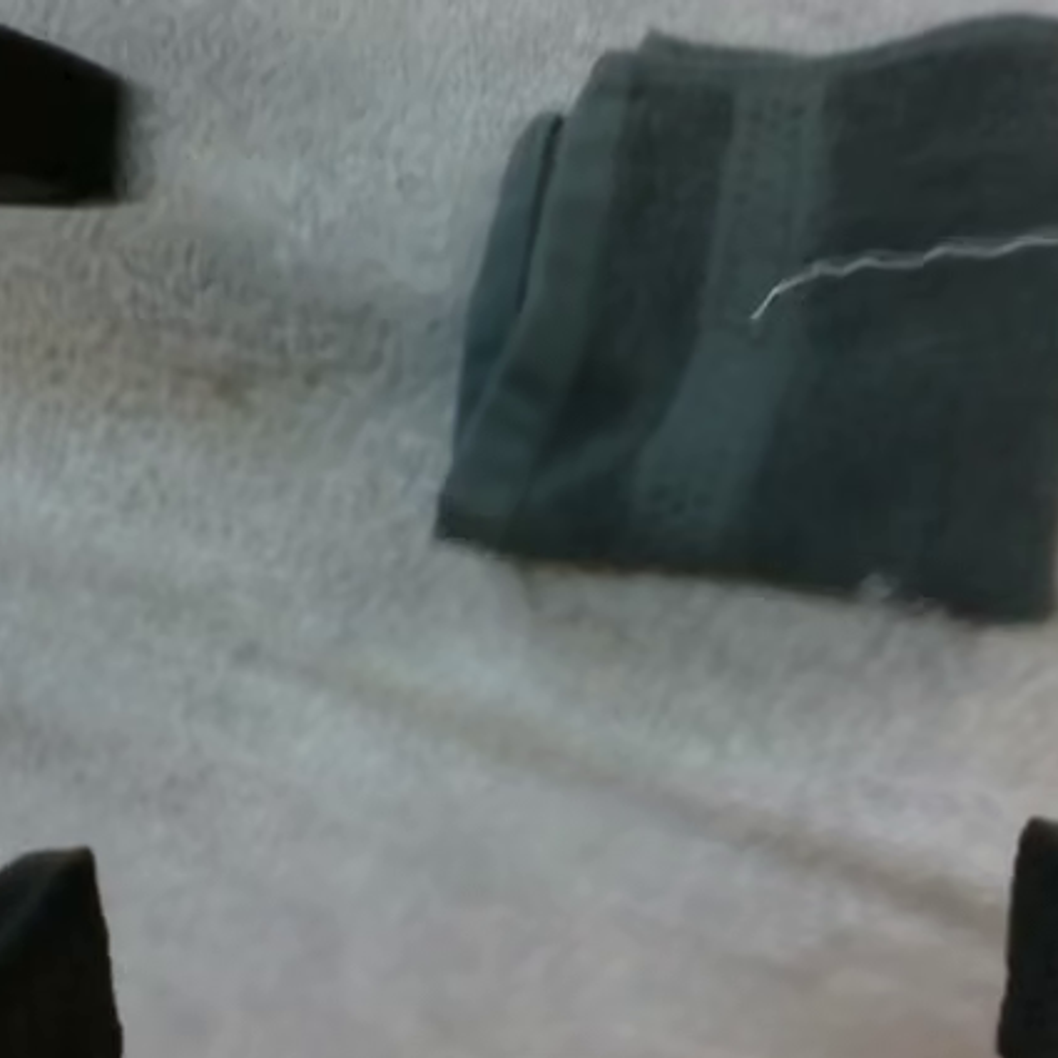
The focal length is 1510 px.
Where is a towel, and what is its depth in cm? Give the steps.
Position in the image: (785, 304)
Edge pixels: (745, 575), (817, 57)
Span in pixels = √((817 − 745)² + (575 − 57)²) = 523 px
True span ≈ 14.7 cm
Depth = focal length × true span / span in pixels = 1510 × 14.7 / 523 = 42.4 cm
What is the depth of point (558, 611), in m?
0.421
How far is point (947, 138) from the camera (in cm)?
40.4
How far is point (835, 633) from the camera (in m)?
0.391
